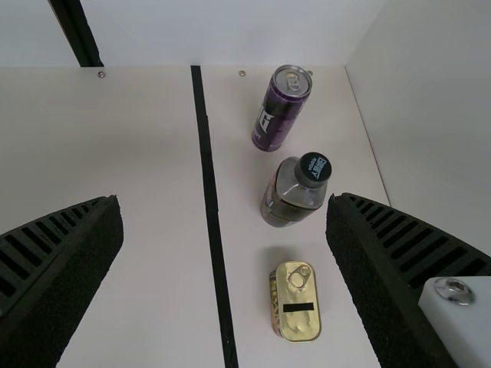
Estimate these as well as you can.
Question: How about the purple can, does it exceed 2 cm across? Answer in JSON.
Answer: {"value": true}

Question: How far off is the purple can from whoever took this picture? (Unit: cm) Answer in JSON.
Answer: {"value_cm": 43.3}

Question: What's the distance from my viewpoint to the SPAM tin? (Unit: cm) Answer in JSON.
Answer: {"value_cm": 39.7}

